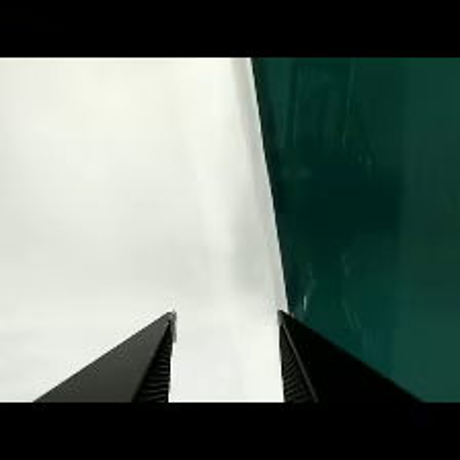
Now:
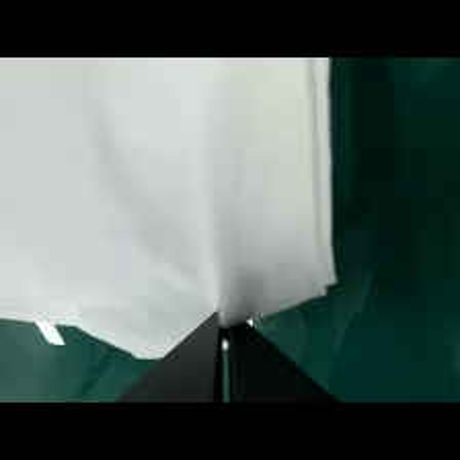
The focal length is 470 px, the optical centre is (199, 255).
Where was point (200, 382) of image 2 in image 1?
on the gripper
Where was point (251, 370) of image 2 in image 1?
on the gripper
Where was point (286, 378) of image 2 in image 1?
on the gripper
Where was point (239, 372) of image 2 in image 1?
on the gripper
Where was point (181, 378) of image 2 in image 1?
on the gripper
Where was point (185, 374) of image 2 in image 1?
on the gripper
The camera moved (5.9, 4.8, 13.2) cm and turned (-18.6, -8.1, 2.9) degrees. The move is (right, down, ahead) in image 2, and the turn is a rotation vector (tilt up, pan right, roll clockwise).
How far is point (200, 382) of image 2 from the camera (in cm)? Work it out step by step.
Same point in image 1: it moves with the camera, so can't triangulate
Depth ≈ 11.3 cm
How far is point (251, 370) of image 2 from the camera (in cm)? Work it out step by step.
Same point in image 1: it moves with the camera, so can't triangulate
Depth ≈ 12.3 cm
